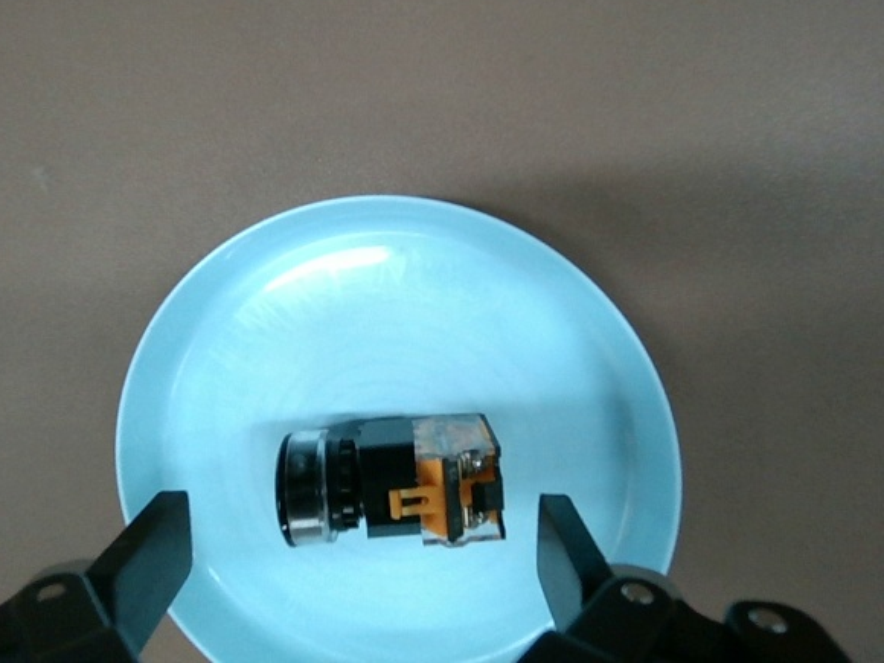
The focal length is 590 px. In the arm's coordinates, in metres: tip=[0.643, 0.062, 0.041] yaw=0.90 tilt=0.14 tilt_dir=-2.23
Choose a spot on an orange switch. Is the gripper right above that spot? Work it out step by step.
Orange switch: at (393, 480)
Where the gripper would land: (368, 517)
Offset right in the image: about 0.008 m
Offset up in the image: about 0.010 m
Image right, in the arm's axes = (cos(yaw), sin(yaw)) = (cos(0.90), sin(0.90)) = (0.622, 0.783)
Image up, in the arm's axes = (-sin(yaw), cos(yaw)) = (-0.783, 0.622)
Move = offset right * image right + offset up * image up = 0.008 * (0.622, 0.783) + 0.010 * (-0.783, 0.622) = (-0.003, 0.012) m
Target = tip + move = (0.643, 0.062) + (-0.003, 0.012) = (0.640, 0.074) m
Distance to move = sqrt((-0.003)^2 + 0.012^2) = 0.012 m
Lined up (within 0.02 m)? 0.012 < 0.02, so yes
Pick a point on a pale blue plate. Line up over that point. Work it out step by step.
Pale blue plate: at (290, 297)
Where the gripper would land: (368, 517)
Offset right in the image: about -0.031 m
Offset up in the image: about 0.061 m
Image right, in the arm's axes = (cos(yaw), sin(yaw)) = (cos(0.90), sin(0.90)) = (0.622, 0.783)
Image up, in the arm's axes = (-sin(yaw), cos(yaw)) = (-0.783, 0.622)
Move = offset right * image right + offset up * image up = -0.031 * (0.622, 0.783) + 0.061 * (-0.783, 0.622) = (-0.067, 0.014) m
Target = tip + move = (0.643, 0.062) + (-0.067, 0.014) = (0.576, 0.076) m
Distance to move = sqrt((-0.067)^2 + 0.014^2) = 0.068 m
Already lined up (within 0.02 m)? 0.068 >= 0.02, so no
